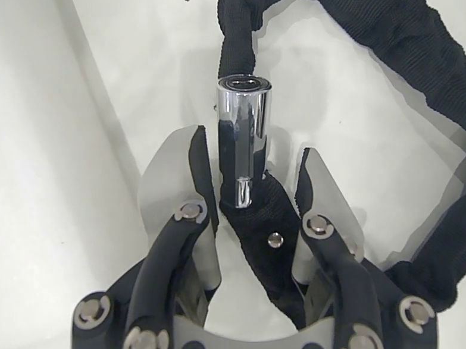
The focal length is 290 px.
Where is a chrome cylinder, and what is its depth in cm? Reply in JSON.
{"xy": [242, 140], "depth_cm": 9.9}
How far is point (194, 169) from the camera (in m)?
0.095
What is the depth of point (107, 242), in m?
0.115
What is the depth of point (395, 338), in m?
0.067
